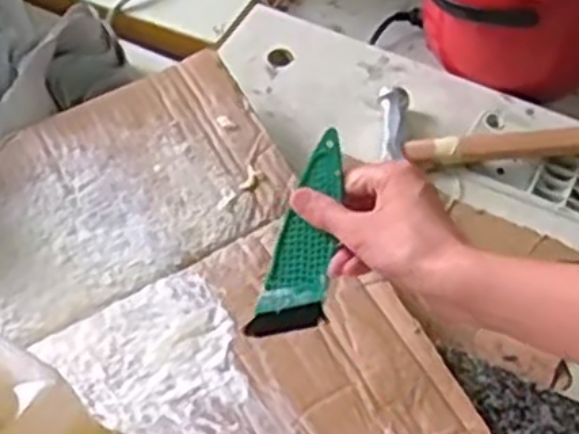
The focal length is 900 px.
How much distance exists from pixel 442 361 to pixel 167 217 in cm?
24.2

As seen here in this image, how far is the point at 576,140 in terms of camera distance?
778 mm

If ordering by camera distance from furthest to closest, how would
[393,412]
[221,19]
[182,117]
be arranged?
[221,19] → [182,117] → [393,412]

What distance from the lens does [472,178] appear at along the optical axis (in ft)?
2.54

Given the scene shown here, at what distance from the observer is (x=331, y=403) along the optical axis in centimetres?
63.5

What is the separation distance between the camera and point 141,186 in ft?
2.44

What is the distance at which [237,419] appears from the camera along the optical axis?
636 mm

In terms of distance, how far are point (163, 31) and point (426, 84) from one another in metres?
0.27

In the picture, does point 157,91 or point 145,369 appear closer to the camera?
point 145,369

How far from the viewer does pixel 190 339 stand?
67.5 centimetres

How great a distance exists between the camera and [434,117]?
81.6cm

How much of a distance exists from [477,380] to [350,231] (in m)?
0.17

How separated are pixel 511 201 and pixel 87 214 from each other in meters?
0.34

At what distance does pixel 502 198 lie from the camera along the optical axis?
0.76 meters

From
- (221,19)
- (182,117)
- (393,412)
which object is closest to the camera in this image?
(393,412)

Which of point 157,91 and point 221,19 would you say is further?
point 221,19

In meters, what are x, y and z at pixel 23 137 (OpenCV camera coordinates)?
(-0.209, -0.065, 0.766)

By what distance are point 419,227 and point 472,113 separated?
0.30 m

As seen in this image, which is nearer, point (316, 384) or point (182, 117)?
point (316, 384)

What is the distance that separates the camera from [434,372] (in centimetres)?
63.8

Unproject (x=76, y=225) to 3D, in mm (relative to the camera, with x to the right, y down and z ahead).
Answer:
(-159, 5, 727)

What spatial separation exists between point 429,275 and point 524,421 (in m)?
0.18

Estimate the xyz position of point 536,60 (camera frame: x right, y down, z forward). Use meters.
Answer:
(0.224, -0.143, 0.797)
